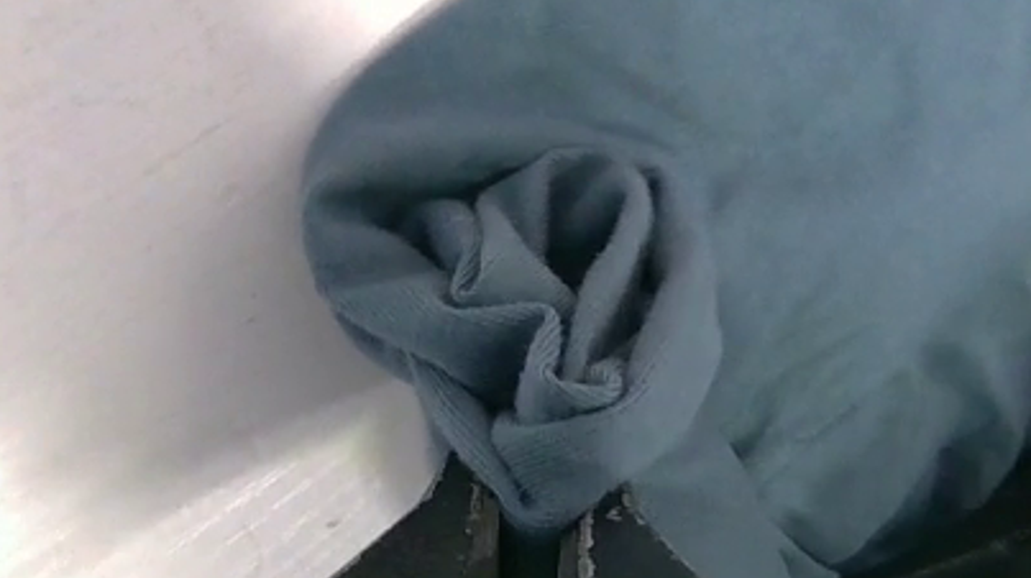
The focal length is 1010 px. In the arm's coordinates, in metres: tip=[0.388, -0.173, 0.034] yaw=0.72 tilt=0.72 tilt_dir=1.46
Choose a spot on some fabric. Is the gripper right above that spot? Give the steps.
Fabric: pixel (963, 75)
Going straight down, the gripper lands at: (502, 405)
Offset right in the image ≈ 0.095 m
Offset up in the image ≈ 0.044 m
Image right, in the arm's axes = (cos(yaw), sin(yaw)) = (cos(0.72), sin(0.72)) = (0.752, 0.659)
Image up, in the arm's axes = (-sin(yaw), cos(yaw)) = (-0.659, 0.752)
Move = offset right × image right + offset up × image up = 0.095 × (0.752, 0.659) + 0.044 × (-0.659, 0.752) = (0.042, 0.096) m
New position = tip + move = (0.388, -0.173) + (0.042, 0.096) = (0.430, -0.077) m
Length of the move = √(0.042² + 0.096²) = 0.105 m
Lined up (within 0.02 m)? 0.105 ≥ 0.02, so no
